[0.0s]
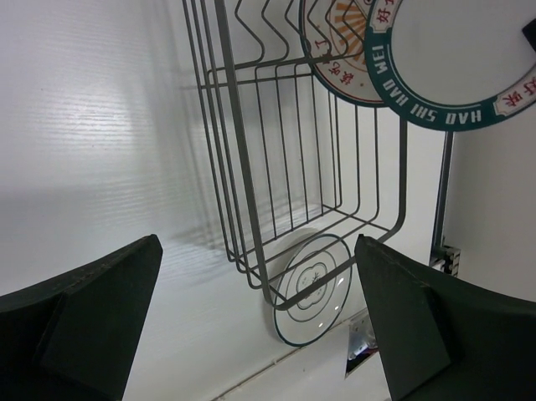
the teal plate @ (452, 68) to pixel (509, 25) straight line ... 0.05 m
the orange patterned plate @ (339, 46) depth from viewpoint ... 0.38 m
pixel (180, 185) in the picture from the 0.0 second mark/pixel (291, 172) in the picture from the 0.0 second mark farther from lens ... pixel (291, 172) in the picture from the 0.0 second mark
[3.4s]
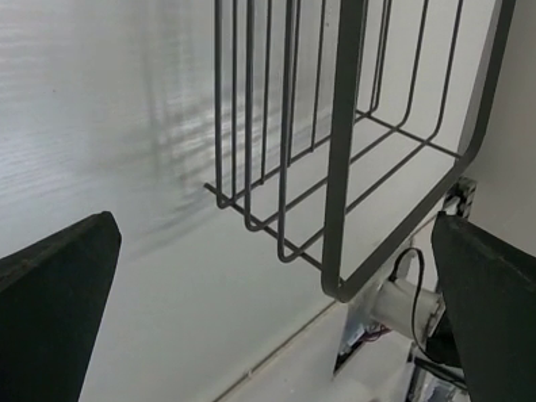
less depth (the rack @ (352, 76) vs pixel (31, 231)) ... the rack @ (352, 76)
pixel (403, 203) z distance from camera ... 0.68 m
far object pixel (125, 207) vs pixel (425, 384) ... pixel (425, 384)
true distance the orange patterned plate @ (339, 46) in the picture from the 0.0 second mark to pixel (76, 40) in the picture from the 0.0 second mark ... 0.27 m
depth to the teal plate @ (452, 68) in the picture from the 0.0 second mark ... 0.31 m
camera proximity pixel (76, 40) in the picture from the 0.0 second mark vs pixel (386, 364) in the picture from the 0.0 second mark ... pixel (386, 364) in the picture from the 0.0 second mark
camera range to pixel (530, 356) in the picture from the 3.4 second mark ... 0.09 m
